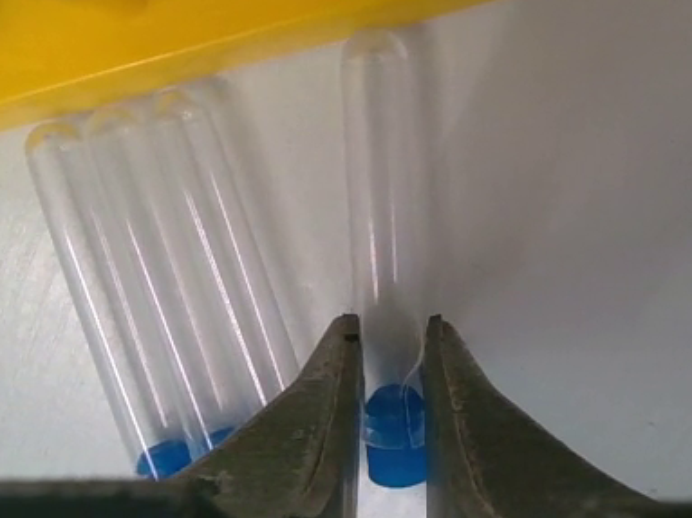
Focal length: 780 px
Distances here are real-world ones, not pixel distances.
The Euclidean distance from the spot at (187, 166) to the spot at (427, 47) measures 51 mm.
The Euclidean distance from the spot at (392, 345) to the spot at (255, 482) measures 75 mm.
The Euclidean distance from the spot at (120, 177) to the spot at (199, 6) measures 40 mm.
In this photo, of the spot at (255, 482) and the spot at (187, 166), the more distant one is the spot at (187, 166).
